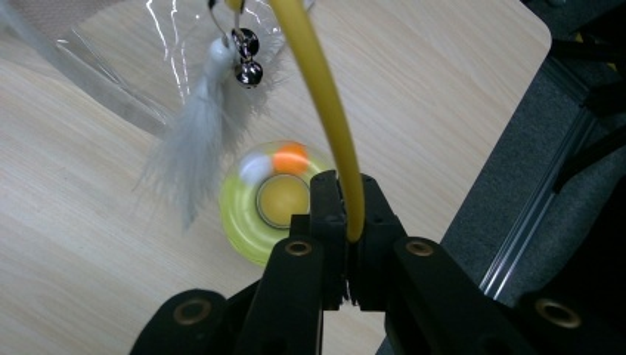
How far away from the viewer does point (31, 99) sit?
276 millimetres

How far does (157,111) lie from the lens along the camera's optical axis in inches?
11.60

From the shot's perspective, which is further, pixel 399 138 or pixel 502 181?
pixel 502 181

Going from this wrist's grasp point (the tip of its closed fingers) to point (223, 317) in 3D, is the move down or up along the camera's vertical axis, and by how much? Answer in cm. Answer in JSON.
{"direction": "down", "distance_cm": 1.8}

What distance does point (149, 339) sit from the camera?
0.051 m

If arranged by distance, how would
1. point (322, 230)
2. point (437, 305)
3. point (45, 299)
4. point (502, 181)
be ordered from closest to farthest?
point (437, 305) → point (322, 230) → point (45, 299) → point (502, 181)

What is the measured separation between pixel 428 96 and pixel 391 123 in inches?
2.13

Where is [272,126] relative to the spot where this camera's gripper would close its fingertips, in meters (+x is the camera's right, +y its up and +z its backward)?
(-0.048, 0.056, -0.204)

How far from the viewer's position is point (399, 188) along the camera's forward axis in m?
0.340

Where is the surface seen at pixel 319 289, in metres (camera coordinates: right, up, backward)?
(0.001, -0.021, -0.061)

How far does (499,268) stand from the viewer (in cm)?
109.4

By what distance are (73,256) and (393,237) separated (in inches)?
12.10

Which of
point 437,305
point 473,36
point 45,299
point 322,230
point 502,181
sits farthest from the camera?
point 502,181

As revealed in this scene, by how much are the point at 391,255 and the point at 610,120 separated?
5.195 feet

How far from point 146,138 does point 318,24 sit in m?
0.202

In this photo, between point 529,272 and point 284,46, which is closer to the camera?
point 284,46

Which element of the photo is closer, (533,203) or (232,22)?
(232,22)

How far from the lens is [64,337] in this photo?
0.274 meters

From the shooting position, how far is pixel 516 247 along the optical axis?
3.627ft

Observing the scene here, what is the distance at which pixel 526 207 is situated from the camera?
111.3 cm

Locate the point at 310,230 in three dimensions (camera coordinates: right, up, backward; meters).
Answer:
(0.000, -0.014, -0.083)

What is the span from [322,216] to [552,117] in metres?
1.382

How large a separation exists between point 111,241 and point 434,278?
303mm

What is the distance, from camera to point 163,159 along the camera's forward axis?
29.5 cm

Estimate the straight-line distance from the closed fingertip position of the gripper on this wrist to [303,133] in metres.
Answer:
0.216

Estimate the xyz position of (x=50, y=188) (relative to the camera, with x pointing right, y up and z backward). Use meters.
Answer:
(-0.227, -0.010, -0.276)

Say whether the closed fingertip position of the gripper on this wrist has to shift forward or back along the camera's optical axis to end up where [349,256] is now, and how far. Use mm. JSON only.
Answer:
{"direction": "back", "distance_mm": 26}
